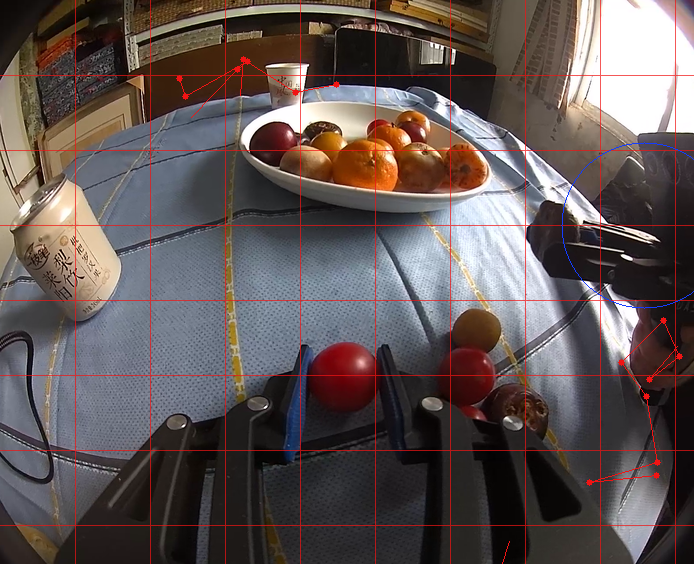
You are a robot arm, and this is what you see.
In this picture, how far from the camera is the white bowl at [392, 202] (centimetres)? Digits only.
17.2
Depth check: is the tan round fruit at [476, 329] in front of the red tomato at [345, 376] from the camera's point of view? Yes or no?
no
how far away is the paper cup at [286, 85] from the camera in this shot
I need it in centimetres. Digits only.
34.6
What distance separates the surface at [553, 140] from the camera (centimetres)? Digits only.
99.3
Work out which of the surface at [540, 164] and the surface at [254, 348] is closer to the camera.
surface at [254, 348]
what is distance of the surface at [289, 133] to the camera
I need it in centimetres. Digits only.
19.3
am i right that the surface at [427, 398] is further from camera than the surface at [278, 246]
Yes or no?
no
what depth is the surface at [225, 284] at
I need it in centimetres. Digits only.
15.5
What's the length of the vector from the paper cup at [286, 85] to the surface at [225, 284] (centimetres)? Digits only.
37.4
